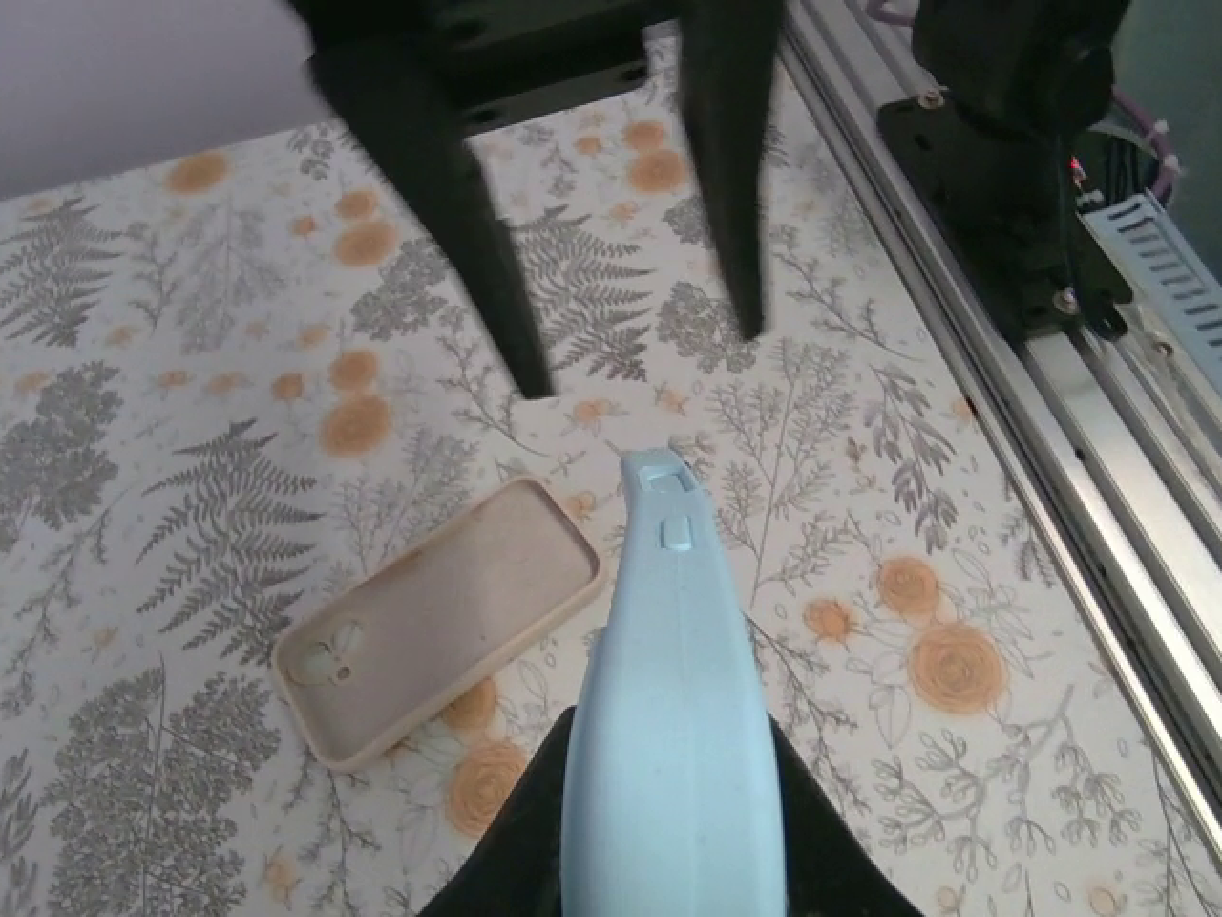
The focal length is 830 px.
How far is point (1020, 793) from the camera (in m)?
0.32
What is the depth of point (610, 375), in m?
0.46
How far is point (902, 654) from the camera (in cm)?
35.7
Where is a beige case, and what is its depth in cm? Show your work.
Location: (464, 600)
Edges: (296, 720), (570, 518)
Apparent size = √((570 − 296)² + (720 − 518)²) = 340 px
Real size ≈ 15.3 cm
Depth = focal length × real size / apparent size = 830 × 15.3 / 340 = 37.4 cm
